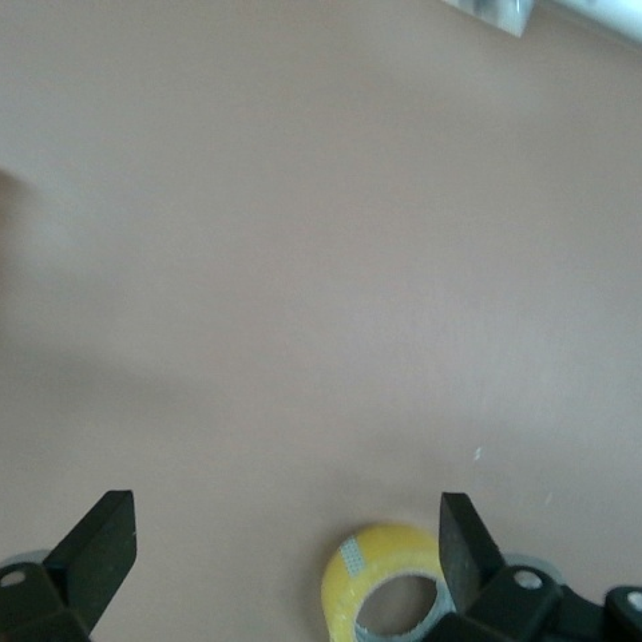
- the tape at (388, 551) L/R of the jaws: Right.
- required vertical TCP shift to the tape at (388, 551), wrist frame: Down: 0.107 meters.
